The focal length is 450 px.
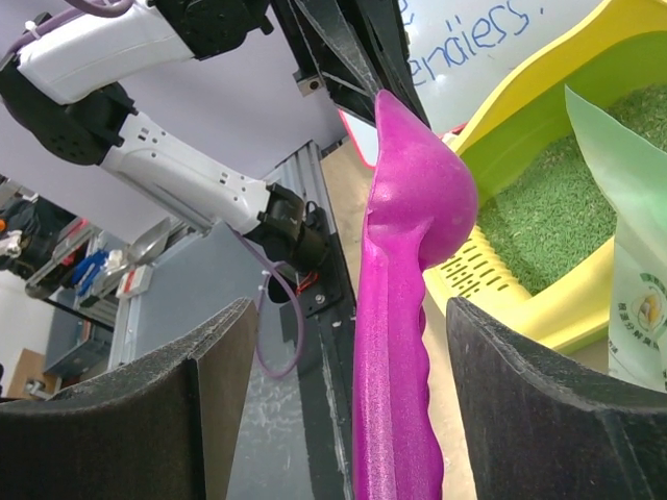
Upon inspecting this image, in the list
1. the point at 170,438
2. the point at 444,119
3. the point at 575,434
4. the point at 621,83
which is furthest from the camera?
the point at 444,119

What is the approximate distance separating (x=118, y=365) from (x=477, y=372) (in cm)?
96.3

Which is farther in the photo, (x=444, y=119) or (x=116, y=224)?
(x=116, y=224)

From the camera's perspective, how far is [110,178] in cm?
97.9

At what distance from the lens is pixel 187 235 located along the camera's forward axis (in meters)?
1.04

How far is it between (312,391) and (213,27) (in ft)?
1.45

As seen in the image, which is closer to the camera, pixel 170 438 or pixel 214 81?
pixel 170 438

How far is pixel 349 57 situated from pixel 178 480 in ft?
0.72

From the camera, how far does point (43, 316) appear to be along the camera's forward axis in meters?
2.87

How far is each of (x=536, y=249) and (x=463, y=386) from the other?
42.0 centimetres

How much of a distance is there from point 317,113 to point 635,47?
0.55 meters

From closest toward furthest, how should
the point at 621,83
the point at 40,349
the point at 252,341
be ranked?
the point at 252,341
the point at 621,83
the point at 40,349

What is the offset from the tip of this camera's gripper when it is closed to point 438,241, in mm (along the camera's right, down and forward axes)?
(27, -20, -7)

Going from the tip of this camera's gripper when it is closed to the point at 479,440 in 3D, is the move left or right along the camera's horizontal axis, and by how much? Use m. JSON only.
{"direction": "right", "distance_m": 0.030}

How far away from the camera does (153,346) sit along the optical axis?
0.90m

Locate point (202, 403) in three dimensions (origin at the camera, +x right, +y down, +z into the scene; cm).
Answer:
(-2.7, 3.2, 9.6)

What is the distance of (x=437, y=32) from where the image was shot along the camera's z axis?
2.046ft

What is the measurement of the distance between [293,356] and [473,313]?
561mm

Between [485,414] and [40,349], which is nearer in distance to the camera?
[485,414]

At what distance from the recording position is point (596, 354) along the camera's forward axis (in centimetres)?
41.6

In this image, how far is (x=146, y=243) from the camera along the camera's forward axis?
3.564ft

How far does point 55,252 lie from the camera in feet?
5.45

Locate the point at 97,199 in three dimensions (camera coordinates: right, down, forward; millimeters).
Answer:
(-516, -110, 1013)

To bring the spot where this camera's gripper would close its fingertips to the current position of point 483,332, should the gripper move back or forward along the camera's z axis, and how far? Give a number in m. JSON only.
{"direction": "back", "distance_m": 0.043}

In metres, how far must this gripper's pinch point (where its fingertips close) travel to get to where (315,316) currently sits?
0.53

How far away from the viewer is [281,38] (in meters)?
0.77

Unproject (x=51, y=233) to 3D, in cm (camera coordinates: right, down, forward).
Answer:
(-102.9, -5.8, 169.4)
